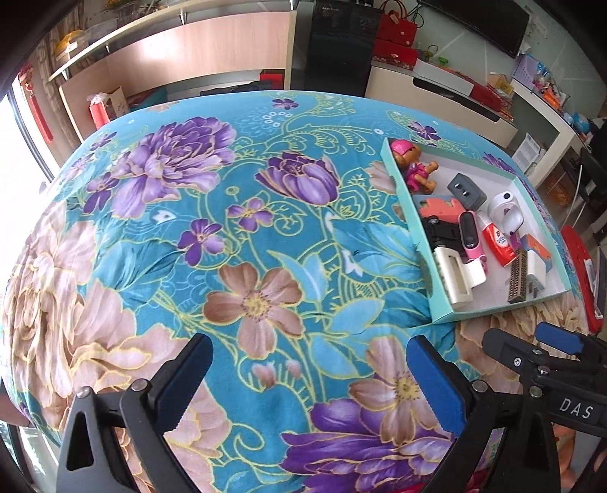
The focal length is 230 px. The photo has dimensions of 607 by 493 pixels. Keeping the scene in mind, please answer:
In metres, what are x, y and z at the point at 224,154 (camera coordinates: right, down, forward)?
(-0.104, -0.141, 0.251)

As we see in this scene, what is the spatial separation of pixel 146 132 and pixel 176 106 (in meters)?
0.095

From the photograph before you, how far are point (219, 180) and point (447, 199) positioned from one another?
0.838ft

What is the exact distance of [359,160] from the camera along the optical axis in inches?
10.58

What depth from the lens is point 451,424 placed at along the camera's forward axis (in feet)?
0.186

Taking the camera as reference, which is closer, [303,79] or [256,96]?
[256,96]

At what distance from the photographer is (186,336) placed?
15.1 centimetres

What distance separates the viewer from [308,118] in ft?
0.983

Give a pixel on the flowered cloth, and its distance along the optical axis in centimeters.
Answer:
(190, 228), 19.6 centimeters

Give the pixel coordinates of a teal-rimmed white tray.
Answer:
(493, 308)

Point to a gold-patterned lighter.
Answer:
(518, 279)

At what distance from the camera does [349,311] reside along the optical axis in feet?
0.575

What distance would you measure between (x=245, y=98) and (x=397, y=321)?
1.370 feet

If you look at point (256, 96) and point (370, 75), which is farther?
point (370, 75)

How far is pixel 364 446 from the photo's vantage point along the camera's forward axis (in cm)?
12.7

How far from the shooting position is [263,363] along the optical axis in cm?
15.1

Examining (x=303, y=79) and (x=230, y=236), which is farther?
(x=303, y=79)

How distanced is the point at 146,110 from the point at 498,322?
0.674 metres

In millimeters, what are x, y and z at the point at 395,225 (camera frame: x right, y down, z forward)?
(89, -43, 223)

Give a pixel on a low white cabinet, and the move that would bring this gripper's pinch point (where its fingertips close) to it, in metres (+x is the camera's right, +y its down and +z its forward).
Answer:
[436,91], offset (0.782, -1.105, 0.819)

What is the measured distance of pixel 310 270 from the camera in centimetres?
18.9
